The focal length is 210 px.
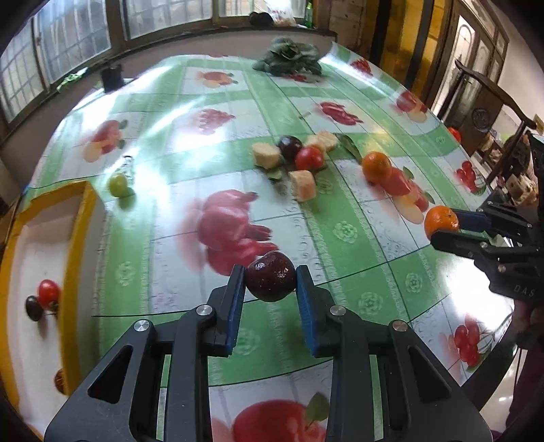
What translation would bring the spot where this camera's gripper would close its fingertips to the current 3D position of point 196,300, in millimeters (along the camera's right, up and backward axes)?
(-55, -24, -13)

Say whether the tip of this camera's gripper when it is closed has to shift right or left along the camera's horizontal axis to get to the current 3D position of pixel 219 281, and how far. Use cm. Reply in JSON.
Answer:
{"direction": "left", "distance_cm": 3.8}

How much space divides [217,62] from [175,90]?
187 millimetres

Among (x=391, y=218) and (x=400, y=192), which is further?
(x=400, y=192)

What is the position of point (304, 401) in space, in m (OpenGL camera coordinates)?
(0.024, -0.122, -0.103)

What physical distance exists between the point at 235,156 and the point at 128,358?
0.731ft

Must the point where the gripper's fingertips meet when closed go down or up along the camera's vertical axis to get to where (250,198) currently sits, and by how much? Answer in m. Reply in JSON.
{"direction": "up", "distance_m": 0.057}

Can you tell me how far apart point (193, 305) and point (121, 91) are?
43.1 centimetres

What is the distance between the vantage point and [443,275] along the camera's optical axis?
0.154m

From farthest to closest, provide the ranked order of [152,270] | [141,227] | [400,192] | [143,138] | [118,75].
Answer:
[118,75], [143,138], [400,192], [141,227], [152,270]

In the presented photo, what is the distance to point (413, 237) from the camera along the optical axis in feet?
0.589

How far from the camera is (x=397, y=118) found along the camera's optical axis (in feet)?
1.086

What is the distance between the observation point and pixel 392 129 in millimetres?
304

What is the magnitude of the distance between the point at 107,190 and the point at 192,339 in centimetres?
24.5

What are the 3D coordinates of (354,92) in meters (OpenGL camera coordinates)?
(0.198, 0.302, -0.392)

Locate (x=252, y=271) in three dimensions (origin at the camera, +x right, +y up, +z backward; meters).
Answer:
(-0.009, -0.027, -0.112)

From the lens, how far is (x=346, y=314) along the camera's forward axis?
76 millimetres

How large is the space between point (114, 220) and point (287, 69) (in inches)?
19.22

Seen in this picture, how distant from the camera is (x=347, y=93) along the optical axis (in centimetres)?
38.6

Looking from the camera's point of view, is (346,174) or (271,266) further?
(346,174)

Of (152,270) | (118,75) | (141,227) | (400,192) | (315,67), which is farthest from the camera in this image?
(315,67)

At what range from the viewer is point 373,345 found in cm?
6.3

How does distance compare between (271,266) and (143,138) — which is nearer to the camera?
(271,266)

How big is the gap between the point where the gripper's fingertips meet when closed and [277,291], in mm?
21

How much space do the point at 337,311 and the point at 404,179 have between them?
0.756ft

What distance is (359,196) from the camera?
0.680 ft

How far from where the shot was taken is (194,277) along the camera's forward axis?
153 mm
